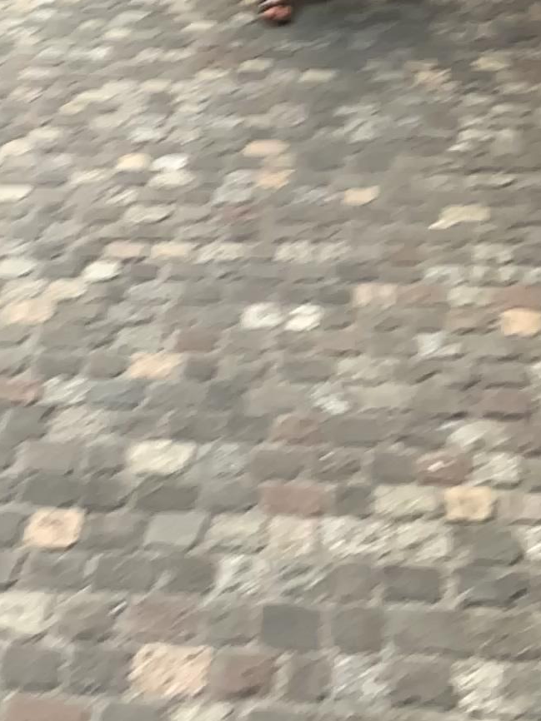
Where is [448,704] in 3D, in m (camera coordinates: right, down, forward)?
(0.24, 0.46, 1.85)

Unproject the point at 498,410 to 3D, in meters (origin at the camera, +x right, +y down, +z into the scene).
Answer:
(0.41, 0.09, 2.44)

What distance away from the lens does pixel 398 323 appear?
270 cm

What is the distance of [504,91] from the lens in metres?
3.80

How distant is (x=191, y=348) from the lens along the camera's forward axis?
2.64m

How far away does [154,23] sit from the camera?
443 centimetres

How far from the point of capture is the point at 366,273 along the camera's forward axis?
2.88 m

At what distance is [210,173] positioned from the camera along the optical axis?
11.0ft

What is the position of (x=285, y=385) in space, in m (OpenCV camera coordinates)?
(0.03, 0.05, 2.52)

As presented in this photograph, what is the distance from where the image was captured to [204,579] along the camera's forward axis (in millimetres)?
2068

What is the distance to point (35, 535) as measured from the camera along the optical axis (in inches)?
84.9

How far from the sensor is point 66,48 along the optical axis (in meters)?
4.24
